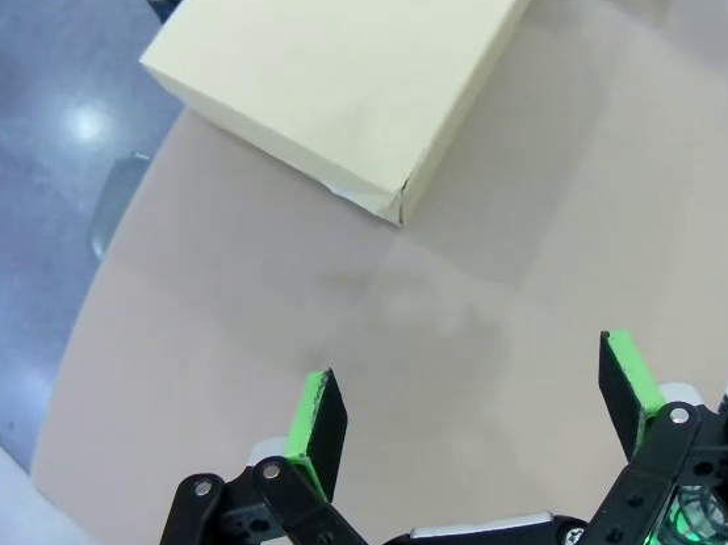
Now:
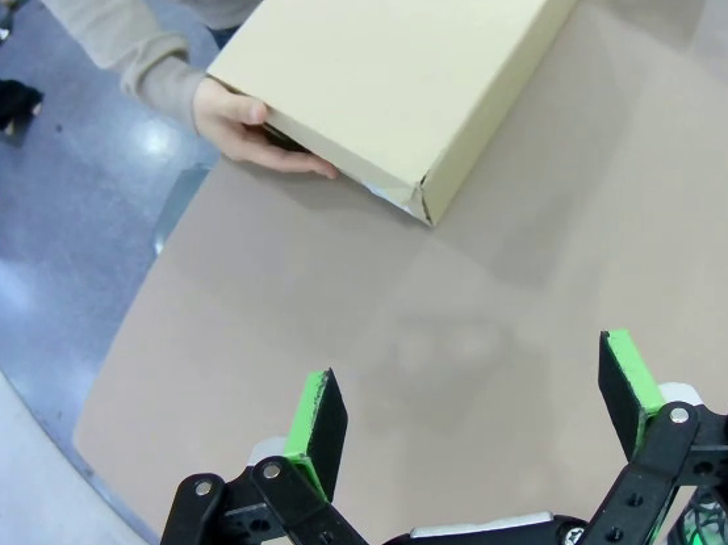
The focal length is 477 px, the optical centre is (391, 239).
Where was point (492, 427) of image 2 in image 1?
[477, 433]
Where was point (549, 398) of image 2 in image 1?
[535, 399]
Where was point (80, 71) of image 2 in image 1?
[8, 60]
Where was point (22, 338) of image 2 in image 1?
out of view
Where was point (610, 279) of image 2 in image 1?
[591, 271]
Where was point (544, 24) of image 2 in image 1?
[520, 1]
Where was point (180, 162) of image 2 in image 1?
[113, 149]
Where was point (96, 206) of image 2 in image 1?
[30, 202]
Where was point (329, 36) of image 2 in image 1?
[283, 18]
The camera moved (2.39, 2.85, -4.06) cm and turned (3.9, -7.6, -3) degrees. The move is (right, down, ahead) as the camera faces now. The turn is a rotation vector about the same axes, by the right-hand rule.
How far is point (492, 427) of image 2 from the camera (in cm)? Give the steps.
In image 1: (477, 433)
Lens distortion: too large to triangulate
Depth by eye ≈ 39.8 cm
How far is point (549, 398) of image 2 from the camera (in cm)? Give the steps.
In image 1: (535, 399)
Lens distortion: too large to triangulate
Depth by eye ≈ 39.6 cm
